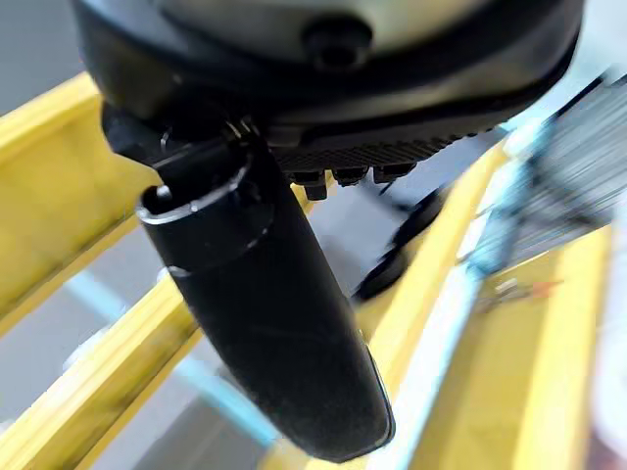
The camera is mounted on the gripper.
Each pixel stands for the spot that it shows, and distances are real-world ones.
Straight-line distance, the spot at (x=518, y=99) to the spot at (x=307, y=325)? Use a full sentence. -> Measured point to point, the spot at (x=518, y=99) and the spot at (x=307, y=325) are 0.062 metres apart.
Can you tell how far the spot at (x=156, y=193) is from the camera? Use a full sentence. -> The estimated depth of the spot at (x=156, y=193) from the camera is 0.061 metres.
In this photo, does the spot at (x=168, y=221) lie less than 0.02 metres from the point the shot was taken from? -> No
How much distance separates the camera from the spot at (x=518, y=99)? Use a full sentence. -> Looking through the camera, the spot at (x=518, y=99) is about 0.057 metres away.
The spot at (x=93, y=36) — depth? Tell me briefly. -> The spot at (x=93, y=36) sits 0.045 metres from the camera.
